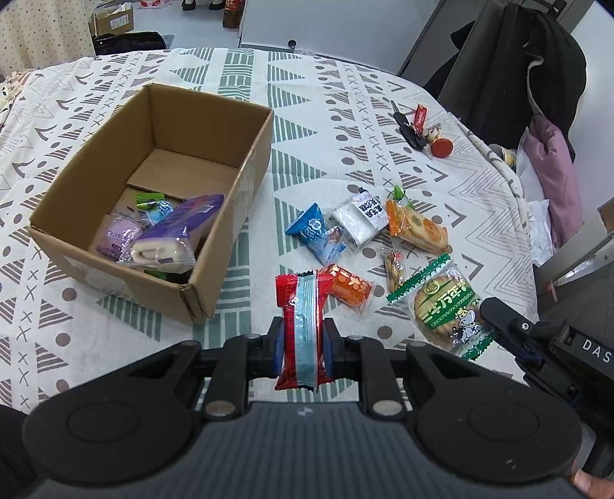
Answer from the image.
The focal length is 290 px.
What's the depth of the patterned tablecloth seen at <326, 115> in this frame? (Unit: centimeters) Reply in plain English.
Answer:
Looking through the camera, the patterned tablecloth seen at <326, 115> is about 40.8cm away.
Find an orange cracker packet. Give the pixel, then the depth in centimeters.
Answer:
<418, 227>, 30.7cm
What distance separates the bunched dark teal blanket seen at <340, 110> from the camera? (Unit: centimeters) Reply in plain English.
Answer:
I can't find the bunched dark teal blanket in this picture.
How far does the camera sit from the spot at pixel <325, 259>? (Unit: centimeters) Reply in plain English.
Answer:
From the lens, the spot at pixel <325, 259> is about 28.7cm away.
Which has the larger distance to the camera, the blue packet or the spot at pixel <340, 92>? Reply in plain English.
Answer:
Given the blue packet and the spot at pixel <340, 92>, the farther one from the lens is the spot at pixel <340, 92>.
